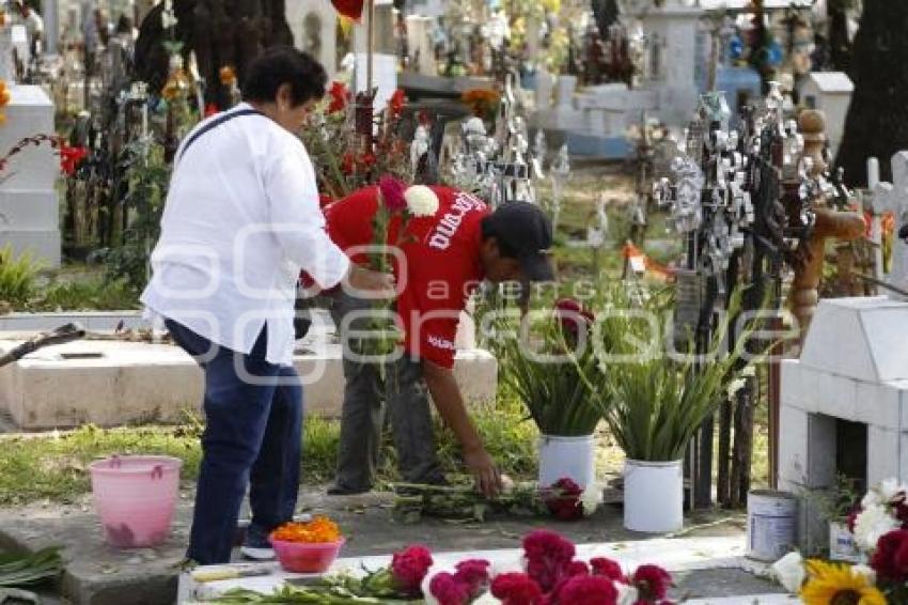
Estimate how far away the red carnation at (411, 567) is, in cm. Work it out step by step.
Edge pixels: (412, 545), (412, 596)
Real size ≈ 13.5 cm
Size in the image = 596 - 545 = 51 px
Focal length ≈ 3200 px
Distance = focal length × real size / size in the image = 3200 × 13.5 / 51 = 847.1 cm
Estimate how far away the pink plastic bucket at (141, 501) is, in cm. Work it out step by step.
Edge pixels: (93, 499), (179, 499)
Real size ≈ 26.3 cm
Size in the image = 179 - 93 = 86 px
Distance = focal length × real size / size in the image = 3200 × 26.3 / 86 = 978.6 cm
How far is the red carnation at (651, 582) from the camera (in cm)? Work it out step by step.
Edge pixels: (650, 564), (650, 604)
Real size ≈ 9.6 cm
Size in the image = 604 - 564 = 40 px
Distance = focal length × real size / size in the image = 3200 × 9.6 / 40 = 768.0 cm
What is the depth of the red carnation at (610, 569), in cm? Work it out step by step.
Edge pixels: (588, 562), (624, 573)
Real size ≈ 8.8 cm
Size in the image = √((624 - 588)² + (573 - 562)²) = 38 px
Distance = focal length × real size / size in the image = 3200 × 8.8 / 38 = 741.1 cm
